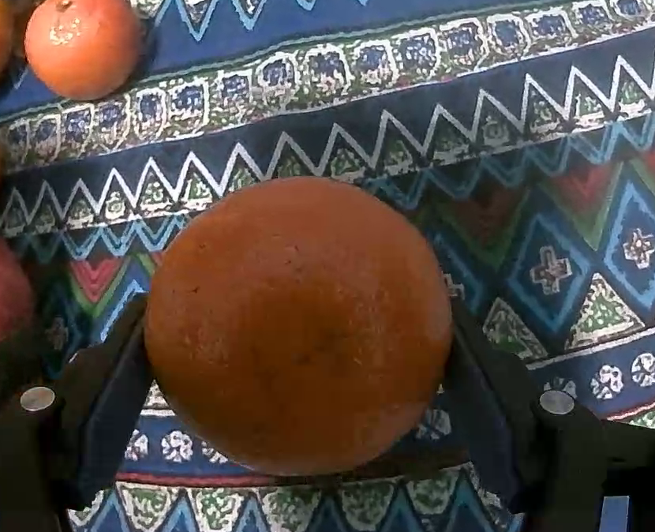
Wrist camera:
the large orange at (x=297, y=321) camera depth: 8.6cm
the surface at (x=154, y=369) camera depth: 9.9cm
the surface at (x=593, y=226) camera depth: 14.6cm
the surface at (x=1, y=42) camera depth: 16.2cm
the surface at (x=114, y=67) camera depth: 16.1cm
